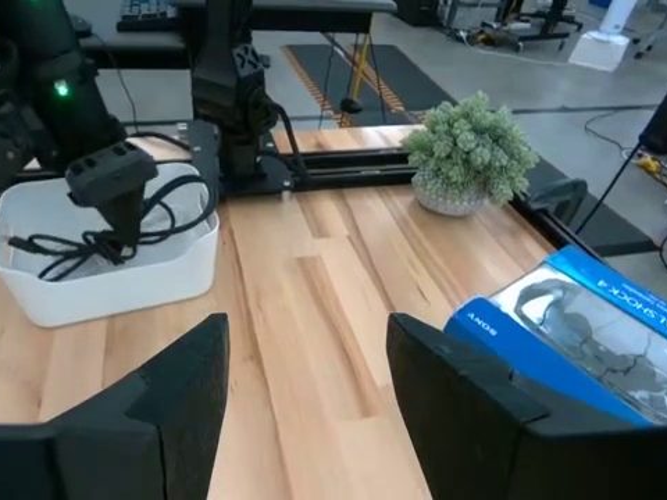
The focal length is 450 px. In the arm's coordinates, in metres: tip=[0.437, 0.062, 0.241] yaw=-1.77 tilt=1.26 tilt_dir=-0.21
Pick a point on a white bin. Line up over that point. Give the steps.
White bin: pixel (185, 271)
Where the gripper would land: below the image
Offset right in the image ≈ -0.088 m
Offset up in the image ≈ 0.249 m
Image right, in the arm's axes = (cos(yaw), sin(yaw)) = (cos(-1.77), sin(-1.77)) = (-0.198, -0.980)
Image up, in the arm's axes = (-sin(yaw), cos(yaw)) = (0.980, -0.198)
Move = offset right × image right + offset up × image up = -0.088 × (-0.198, -0.980) + 0.249 × (0.980, -0.198) = (0.261, 0.037) m
Goal = tip + move = (0.437, 0.062) + (0.261, 0.037) = (0.698, 0.099) m
Length of the move = √(0.261² + 0.037²) = 0.264 m
Already lined up (within 0.02 m)? 0.264 ≥ 0.02, so no
